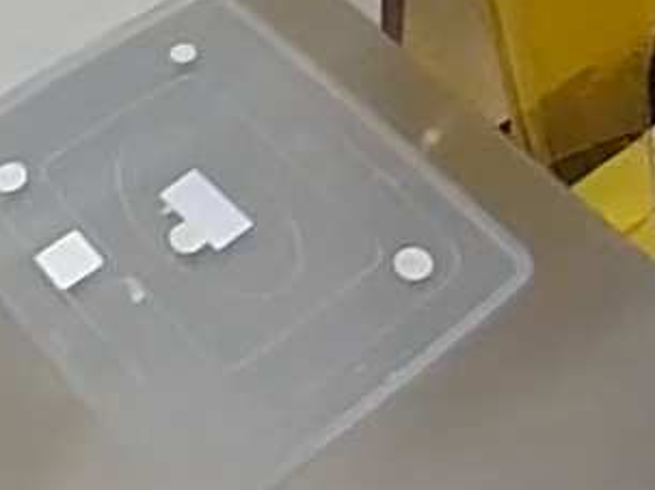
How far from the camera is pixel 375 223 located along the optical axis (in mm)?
940

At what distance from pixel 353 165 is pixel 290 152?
46mm

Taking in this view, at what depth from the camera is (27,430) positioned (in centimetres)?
85.2

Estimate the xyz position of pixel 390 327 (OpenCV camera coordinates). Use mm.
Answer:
(41, 53, 910)

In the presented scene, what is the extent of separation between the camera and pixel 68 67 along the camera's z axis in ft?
3.39

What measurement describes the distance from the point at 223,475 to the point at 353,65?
1.126ft

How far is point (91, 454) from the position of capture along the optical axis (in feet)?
2.79

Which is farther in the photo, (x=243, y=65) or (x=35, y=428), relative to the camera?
(x=243, y=65)

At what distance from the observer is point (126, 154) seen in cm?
98.0

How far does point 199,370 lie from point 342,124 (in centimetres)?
22.3

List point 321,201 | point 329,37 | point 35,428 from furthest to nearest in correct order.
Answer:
point 329,37, point 321,201, point 35,428

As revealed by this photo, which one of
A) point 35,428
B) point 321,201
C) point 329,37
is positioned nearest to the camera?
point 35,428

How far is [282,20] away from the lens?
41.56 inches

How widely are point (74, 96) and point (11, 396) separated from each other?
10.01 inches

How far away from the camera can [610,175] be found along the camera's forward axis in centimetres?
125.7

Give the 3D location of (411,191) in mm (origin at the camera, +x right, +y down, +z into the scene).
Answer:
(58, -38, 954)

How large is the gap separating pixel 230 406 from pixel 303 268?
0.11 metres

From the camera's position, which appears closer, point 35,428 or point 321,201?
point 35,428

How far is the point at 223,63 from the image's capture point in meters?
1.03

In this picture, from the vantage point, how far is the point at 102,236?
942 mm

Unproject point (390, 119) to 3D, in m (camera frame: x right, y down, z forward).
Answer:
(0.046, -0.093, 1.011)

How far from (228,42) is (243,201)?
14.8 centimetres

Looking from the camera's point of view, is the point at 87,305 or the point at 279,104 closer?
the point at 87,305
